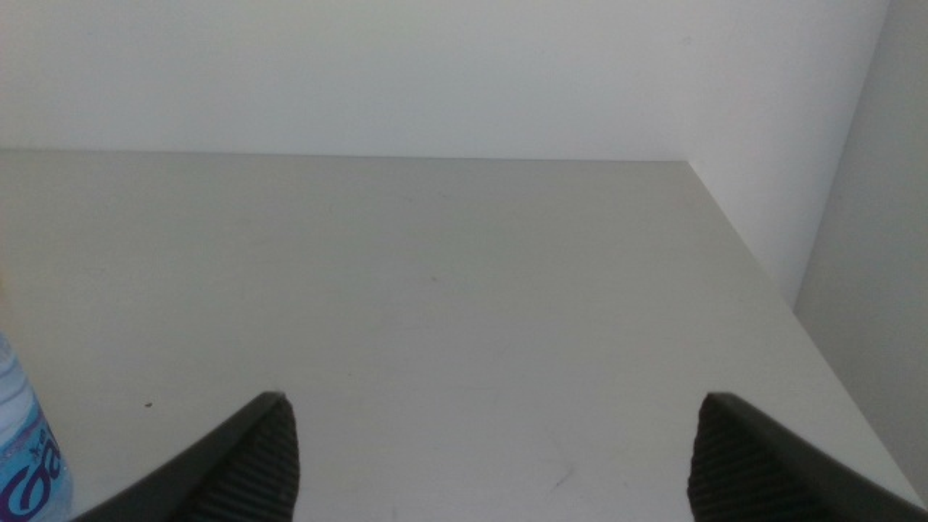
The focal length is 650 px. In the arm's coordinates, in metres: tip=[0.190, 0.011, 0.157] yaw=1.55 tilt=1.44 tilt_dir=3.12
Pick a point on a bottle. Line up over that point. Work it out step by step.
Bottle: pixel (36, 486)
Where the gripper would land: below the image
Gap right in the image ≈ -0.165 m
Gap up in the image ≈ 0.086 m
Image right, in the arm's axes = (cos(yaw), sin(yaw)) = (cos(1.55), sin(1.55)) = (0.021, 1.000)
Image up, in the arm's axes = (-sin(yaw), cos(yaw)) = (-1.000, 0.021)
Move = gap right × image right + gap up × image up = -0.165 × (0.021, 1.000) + 0.086 × (-1.000, 0.021) = (-0.089, -0.163) m
Goal = tip + move = (0.190, 0.011) + (-0.089, -0.163) = (0.101, -0.152) m
Length of the move = √((-0.089)² + (-0.163)²) = 0.186 m
Lined up before moving (within 0.02 m)? 0.186 ≥ 0.02, so no
